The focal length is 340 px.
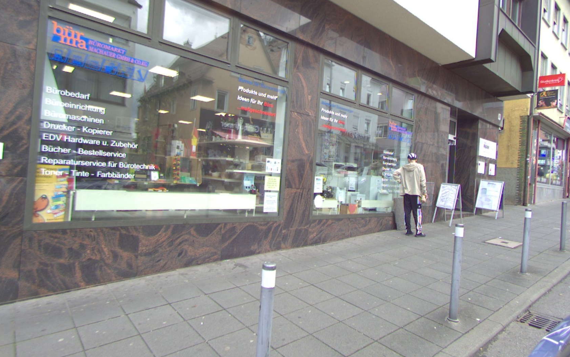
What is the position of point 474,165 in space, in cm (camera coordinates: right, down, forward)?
(593, -39, 1058)

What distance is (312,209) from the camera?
696 cm

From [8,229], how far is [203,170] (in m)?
3.70

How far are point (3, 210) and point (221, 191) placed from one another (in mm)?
3112

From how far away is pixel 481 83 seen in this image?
10038 millimetres

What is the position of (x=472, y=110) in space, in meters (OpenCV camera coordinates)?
(5.44, -1.90, 9.80)

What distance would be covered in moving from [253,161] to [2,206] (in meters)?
3.64

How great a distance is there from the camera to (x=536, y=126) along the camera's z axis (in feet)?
46.3

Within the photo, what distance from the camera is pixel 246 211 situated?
558 centimetres

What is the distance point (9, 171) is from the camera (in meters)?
3.20

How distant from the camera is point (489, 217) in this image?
32.7ft

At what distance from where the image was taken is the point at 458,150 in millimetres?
10899

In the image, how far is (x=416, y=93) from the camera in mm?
7943

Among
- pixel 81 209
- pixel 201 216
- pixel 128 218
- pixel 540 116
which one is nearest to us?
pixel 81 209

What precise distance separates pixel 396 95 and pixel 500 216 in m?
5.09

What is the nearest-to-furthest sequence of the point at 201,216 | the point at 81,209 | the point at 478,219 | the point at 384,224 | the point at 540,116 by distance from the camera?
1. the point at 81,209
2. the point at 201,216
3. the point at 384,224
4. the point at 478,219
5. the point at 540,116

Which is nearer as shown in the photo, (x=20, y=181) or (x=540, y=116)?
(x=20, y=181)

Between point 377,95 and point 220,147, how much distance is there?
436cm

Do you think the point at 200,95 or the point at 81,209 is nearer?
the point at 81,209

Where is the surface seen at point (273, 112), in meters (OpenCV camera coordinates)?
(-0.18, -0.99, 5.21)

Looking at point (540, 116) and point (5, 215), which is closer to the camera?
point (5, 215)

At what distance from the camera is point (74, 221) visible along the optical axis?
358 cm

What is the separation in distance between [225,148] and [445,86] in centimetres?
585
